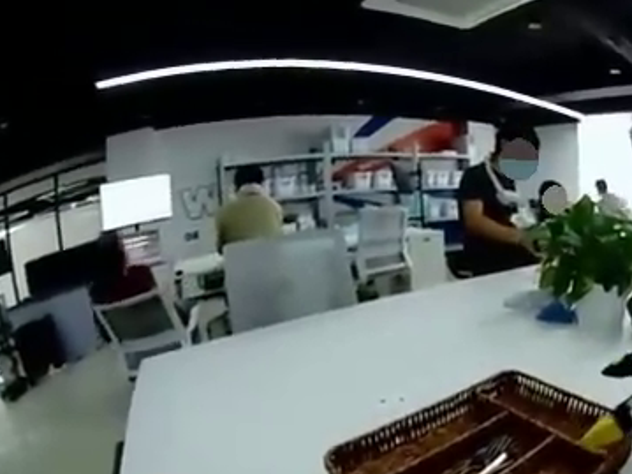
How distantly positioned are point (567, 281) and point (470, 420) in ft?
1.546

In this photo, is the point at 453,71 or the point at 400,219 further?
the point at 453,71

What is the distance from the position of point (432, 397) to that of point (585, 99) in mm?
5520

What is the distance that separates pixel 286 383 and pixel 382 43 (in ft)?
11.020

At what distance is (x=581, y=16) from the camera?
84.23 inches

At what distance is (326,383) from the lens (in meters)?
0.690

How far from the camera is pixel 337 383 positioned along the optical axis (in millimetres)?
682

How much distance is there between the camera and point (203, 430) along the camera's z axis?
568 mm

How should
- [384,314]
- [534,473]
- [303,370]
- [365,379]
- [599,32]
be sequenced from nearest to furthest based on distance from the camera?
[534,473]
[365,379]
[303,370]
[384,314]
[599,32]

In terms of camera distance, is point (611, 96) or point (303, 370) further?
point (611, 96)

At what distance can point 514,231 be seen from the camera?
1461mm

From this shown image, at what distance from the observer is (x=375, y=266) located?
2838mm

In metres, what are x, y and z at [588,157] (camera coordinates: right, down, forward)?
(3.797, -1.370, 4.283)

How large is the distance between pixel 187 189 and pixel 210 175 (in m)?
0.321

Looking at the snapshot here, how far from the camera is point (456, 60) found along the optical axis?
3.553 metres

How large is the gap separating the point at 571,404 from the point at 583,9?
315.9 centimetres

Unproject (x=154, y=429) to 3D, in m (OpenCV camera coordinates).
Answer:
(-0.328, 0.325, 0.586)

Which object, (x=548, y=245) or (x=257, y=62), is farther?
(x=257, y=62)

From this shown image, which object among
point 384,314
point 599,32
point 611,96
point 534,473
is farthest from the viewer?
point 611,96

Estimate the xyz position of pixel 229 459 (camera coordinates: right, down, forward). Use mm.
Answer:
(-150, 316, 480)

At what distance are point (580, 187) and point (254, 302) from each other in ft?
17.116

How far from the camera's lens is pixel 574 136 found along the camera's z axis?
4504 millimetres

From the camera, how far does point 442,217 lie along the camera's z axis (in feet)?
15.217
